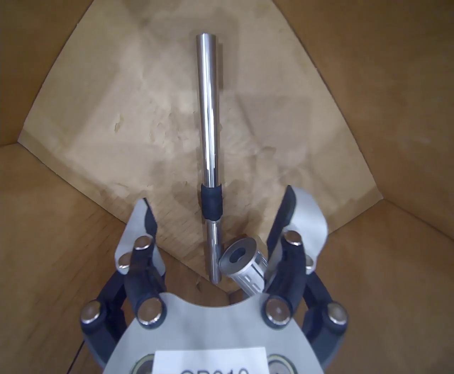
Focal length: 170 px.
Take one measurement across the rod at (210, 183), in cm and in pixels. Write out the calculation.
True size ≈ 22.9 cm
Edge pixels: (206, 33), (214, 283)
Size in pixels = sqrt((214 - 206)^2 + (283 - 33)^2) = 250 px
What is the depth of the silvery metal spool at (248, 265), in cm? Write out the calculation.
True size ≈ 3.6 cm
Edge pixels: (235, 281), (260, 252)
Size in pixels = sqrt((260 - 235)^2 + (281 - 252)^2) = 38 px
Distance from the camera = focal length * true size / size in pixels = 170 * 3.6 / 38 = 16.1 cm
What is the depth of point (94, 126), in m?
0.140
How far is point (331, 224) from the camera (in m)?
0.193
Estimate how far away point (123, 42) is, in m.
0.117
